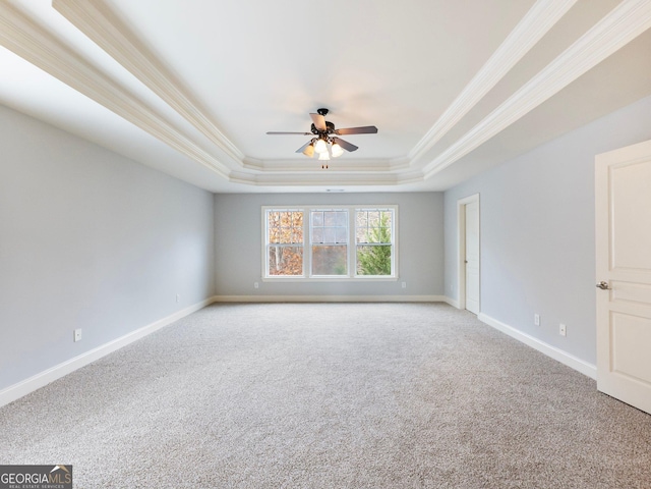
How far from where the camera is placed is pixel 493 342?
387 centimetres

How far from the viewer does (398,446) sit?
74.0 inches

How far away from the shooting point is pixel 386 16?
2.04 metres

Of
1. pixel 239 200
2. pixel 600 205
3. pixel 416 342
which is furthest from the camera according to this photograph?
pixel 239 200

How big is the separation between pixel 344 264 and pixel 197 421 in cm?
489

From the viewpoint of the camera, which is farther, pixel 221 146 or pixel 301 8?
pixel 221 146

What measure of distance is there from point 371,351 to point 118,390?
246cm

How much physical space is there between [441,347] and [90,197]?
14.0ft

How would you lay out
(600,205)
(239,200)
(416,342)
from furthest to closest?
(239,200)
(416,342)
(600,205)

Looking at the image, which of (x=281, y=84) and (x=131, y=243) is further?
(x=131, y=243)

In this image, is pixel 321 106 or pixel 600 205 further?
pixel 321 106

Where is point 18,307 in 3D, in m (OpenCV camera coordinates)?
(-2.54, 0.52, 2.60)

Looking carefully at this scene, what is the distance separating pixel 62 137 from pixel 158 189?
163 centimetres

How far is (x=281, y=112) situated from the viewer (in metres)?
3.47

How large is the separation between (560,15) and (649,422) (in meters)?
2.66

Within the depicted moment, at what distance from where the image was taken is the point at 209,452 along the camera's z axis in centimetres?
184

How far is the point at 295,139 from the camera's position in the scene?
171 inches

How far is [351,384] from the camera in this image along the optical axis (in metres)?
2.73

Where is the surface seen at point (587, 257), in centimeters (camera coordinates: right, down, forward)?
(245, 12, 294)

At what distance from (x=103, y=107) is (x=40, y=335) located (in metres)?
2.05

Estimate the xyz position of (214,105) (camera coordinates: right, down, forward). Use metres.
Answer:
(-1.17, -1.46, 3.29)

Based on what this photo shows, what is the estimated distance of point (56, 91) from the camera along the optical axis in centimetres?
225

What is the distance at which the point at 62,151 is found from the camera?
9.87 ft
